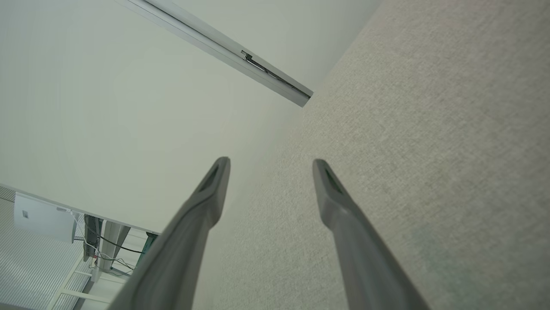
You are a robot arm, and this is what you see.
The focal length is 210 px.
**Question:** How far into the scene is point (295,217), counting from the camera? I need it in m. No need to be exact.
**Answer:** approximately 0.25 m

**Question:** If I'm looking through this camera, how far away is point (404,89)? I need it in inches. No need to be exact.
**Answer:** approximately 8 in

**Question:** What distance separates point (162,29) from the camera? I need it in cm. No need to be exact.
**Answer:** approximately 58 cm

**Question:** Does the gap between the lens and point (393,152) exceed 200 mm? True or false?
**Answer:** false

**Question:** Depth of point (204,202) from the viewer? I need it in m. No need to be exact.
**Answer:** approximately 0.08 m

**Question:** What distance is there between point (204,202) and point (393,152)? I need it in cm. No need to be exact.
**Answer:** approximately 16 cm

